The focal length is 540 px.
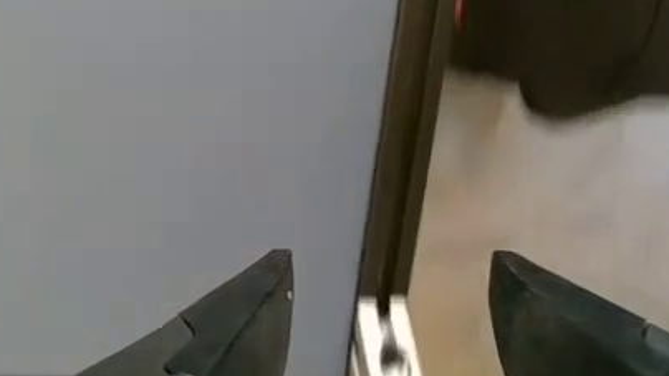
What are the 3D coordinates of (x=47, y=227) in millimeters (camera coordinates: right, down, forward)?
(-83, 11, 153)

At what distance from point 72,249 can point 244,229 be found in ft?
0.170

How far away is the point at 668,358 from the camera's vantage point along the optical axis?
65 mm

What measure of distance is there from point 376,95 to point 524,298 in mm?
109

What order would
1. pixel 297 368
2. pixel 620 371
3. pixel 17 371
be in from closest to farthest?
pixel 620 371
pixel 17 371
pixel 297 368

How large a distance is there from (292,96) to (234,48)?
0.023m

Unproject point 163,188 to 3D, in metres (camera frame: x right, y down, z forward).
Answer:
(-0.052, 0.000, 0.162)

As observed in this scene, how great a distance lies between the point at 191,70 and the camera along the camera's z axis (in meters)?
0.155

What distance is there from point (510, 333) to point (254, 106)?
10.8 centimetres

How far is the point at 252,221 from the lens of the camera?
17.6 cm

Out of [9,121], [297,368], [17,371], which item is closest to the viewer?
[9,121]

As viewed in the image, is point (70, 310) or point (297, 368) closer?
point (70, 310)

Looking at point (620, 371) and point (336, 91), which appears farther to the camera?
point (336, 91)

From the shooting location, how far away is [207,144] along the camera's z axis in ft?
0.535

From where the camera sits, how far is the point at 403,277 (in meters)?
0.199

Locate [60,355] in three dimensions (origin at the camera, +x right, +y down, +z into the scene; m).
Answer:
(-0.085, 0.052, 0.165)

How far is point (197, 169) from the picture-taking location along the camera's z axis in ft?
0.538

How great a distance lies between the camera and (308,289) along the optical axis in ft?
0.628

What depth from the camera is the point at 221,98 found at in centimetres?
16.0

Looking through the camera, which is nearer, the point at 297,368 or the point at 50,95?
the point at 50,95

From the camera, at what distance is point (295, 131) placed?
0.172m
